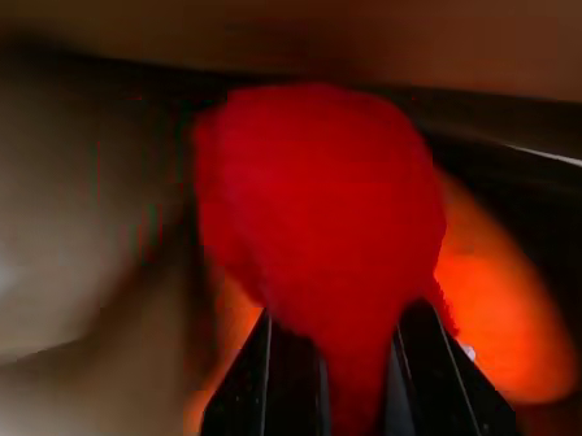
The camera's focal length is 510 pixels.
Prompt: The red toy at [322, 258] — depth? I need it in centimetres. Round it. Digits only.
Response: 7

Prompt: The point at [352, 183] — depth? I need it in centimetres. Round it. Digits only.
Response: 7

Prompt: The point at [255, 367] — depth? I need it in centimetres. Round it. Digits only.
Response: 6

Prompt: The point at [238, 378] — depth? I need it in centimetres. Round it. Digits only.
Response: 6

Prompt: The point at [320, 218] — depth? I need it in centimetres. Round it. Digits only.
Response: 7

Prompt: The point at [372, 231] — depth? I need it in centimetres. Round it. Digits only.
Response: 7

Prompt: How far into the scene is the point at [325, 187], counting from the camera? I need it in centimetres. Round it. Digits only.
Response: 7

